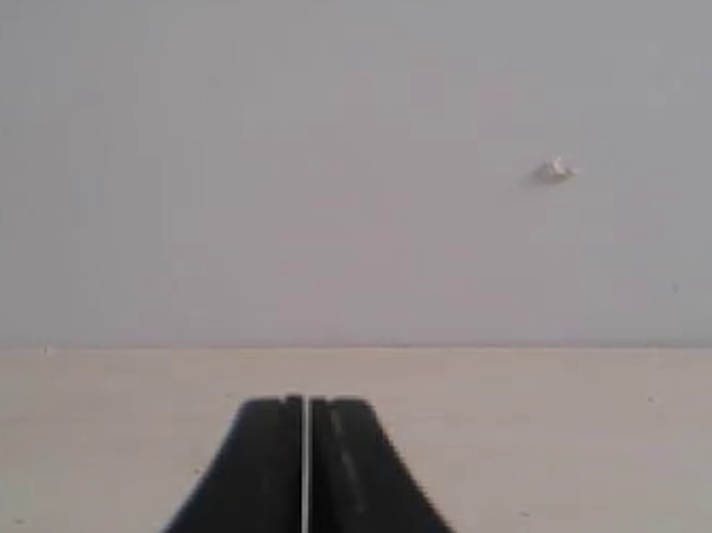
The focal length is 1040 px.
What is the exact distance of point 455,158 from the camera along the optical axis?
0.665 metres

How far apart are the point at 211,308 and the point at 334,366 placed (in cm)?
9.2

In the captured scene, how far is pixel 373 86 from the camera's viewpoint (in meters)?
0.643

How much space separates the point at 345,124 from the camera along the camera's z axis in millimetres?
653

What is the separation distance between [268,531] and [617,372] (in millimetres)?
626

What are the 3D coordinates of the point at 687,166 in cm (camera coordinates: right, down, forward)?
(20.9, -6.4, 67.3)

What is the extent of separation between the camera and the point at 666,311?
715 millimetres

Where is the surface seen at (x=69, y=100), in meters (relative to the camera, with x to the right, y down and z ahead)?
(-0.179, -0.103, 0.640)

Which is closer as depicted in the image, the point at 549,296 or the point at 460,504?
the point at 460,504

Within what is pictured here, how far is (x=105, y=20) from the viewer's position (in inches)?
24.38

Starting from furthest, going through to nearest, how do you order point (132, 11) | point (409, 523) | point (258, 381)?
point (258, 381) → point (132, 11) → point (409, 523)

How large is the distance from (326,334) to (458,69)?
0.660 ft

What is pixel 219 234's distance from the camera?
2.234 ft

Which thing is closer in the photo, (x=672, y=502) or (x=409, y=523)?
(x=409, y=523)

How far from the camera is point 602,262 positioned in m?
0.699

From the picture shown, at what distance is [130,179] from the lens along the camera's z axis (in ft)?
2.175

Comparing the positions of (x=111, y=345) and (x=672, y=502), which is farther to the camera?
(x=111, y=345)

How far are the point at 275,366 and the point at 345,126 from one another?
0.164m

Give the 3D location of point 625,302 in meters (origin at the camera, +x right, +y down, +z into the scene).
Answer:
(0.179, 0.023, 0.711)

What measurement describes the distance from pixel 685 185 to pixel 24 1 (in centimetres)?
42.7

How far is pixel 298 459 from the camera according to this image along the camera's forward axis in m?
0.101

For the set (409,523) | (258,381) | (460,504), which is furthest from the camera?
(258,381)

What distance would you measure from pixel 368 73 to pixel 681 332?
0.910 ft
